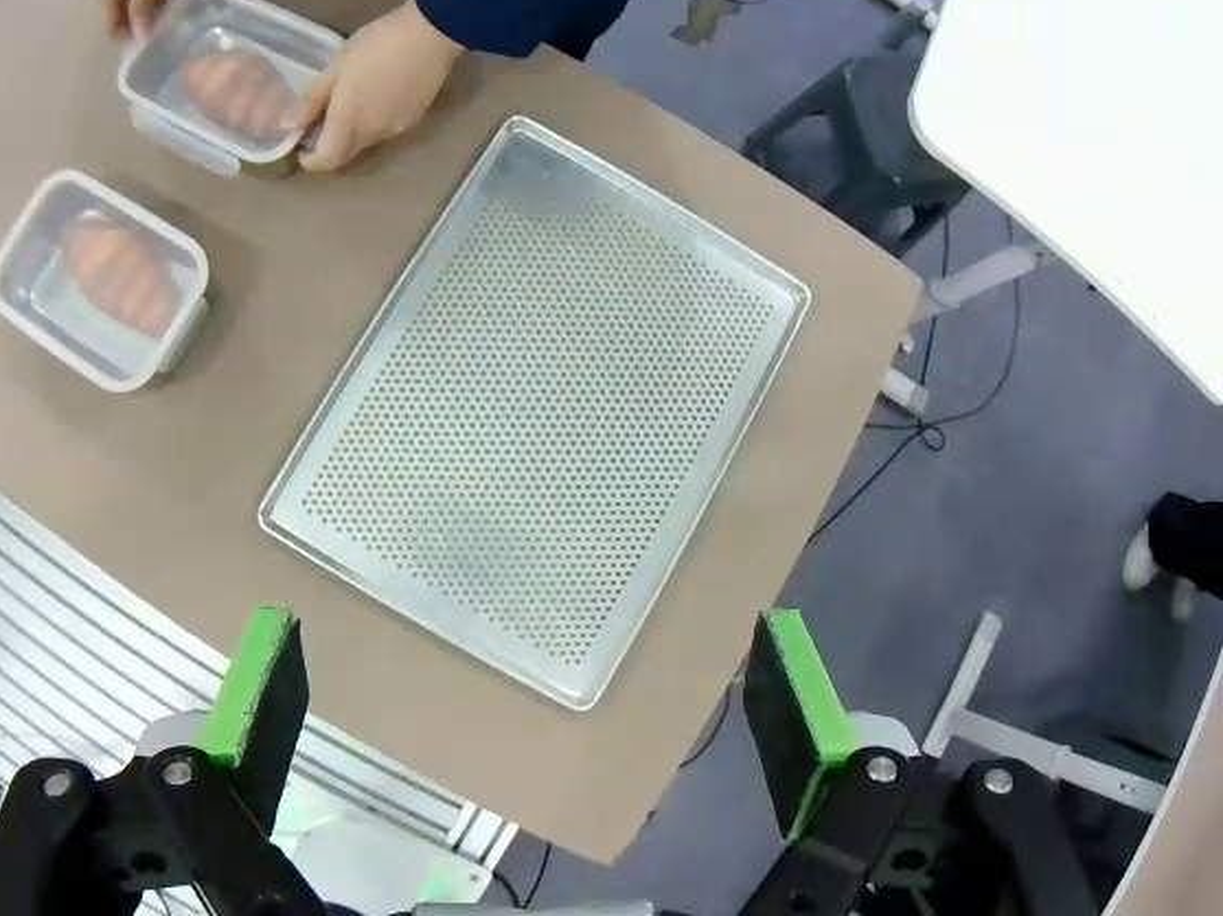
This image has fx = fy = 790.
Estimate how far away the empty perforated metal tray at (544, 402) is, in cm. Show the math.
Real size ≈ 41.1 cm
Edges: (416, 624), (668, 197)
Size in pixels = sqrt((668 - 416)^2 + (624 - 197)^2) = 496 px
Depth = focal length * real size / size in pixels = 790 * 41.1 / 496 = 65.5 cm
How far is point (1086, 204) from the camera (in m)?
0.719
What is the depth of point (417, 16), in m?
0.544
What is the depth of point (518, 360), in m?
0.639
